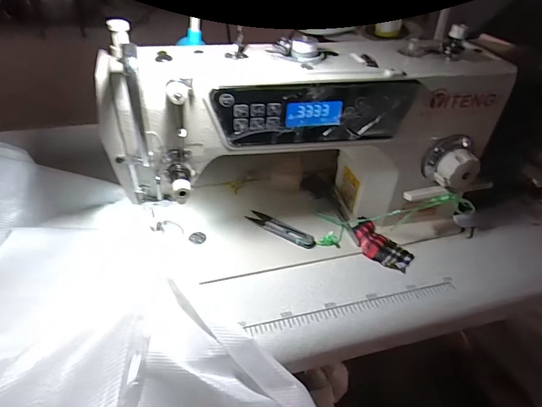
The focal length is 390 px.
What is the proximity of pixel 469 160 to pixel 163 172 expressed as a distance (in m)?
0.324

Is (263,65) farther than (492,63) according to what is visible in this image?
No

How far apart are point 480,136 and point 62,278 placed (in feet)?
1.513

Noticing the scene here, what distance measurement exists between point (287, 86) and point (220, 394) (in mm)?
275

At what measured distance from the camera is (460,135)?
17.44 inches

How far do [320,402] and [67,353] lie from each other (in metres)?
0.345

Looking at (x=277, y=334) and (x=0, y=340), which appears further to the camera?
(x=277, y=334)

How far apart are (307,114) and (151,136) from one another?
0.151 m

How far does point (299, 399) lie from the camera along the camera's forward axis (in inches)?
13.44

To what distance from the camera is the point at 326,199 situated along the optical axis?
54.3 cm

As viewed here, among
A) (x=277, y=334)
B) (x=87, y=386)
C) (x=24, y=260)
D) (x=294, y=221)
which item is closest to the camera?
(x=87, y=386)

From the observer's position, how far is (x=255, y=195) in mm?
548

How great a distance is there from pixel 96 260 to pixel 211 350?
0.142 metres

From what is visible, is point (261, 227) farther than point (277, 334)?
Yes

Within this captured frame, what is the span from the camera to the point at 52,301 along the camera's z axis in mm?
333

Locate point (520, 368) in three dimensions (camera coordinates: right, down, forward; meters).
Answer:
(0.360, 0.238, 0.562)

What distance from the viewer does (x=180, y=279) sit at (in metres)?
0.404

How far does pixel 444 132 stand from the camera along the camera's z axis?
1.437ft

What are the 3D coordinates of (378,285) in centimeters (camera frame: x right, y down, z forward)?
(12.0, 9.2, 43.7)

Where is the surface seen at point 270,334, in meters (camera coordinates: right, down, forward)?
(-0.001, 0.131, 0.389)

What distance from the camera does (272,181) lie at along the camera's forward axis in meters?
0.560

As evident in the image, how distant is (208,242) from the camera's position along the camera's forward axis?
48.1 centimetres

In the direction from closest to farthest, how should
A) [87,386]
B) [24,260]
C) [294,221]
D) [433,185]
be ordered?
1. [87,386]
2. [24,260]
3. [433,185]
4. [294,221]
